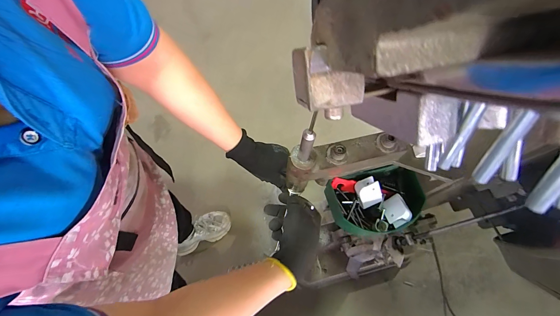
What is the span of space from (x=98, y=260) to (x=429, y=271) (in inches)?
52.40

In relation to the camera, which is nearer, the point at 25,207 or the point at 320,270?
the point at 25,207

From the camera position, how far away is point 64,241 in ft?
0.67

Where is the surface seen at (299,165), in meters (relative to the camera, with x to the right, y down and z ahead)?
(0.026, 0.010, 0.355)

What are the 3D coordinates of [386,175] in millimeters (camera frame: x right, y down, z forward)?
(186, 31, 459)

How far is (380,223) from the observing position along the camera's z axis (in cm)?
43.6

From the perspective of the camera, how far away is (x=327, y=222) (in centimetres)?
107.7

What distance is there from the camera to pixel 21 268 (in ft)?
0.59

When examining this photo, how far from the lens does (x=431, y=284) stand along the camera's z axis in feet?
3.87

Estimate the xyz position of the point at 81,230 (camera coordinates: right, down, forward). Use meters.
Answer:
(-0.166, 0.060, 0.220)

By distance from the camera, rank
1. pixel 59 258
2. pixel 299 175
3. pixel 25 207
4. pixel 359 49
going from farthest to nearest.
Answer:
pixel 299 175 > pixel 59 258 > pixel 25 207 > pixel 359 49

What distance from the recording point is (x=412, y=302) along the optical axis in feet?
3.79

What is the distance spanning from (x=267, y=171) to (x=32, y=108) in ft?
1.06

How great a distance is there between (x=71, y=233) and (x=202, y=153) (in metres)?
1.27

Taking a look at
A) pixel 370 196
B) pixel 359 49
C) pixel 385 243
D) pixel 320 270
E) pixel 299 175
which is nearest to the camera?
pixel 359 49

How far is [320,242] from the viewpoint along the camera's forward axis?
112.4cm

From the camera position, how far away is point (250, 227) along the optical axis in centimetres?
125.8

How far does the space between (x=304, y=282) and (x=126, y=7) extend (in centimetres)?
110.4

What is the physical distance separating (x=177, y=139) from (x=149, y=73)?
1224 millimetres

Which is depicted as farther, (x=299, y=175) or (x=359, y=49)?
(x=299, y=175)

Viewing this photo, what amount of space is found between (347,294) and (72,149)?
4.137 feet

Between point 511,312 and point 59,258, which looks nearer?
point 59,258

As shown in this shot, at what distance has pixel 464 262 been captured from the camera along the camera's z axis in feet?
4.03
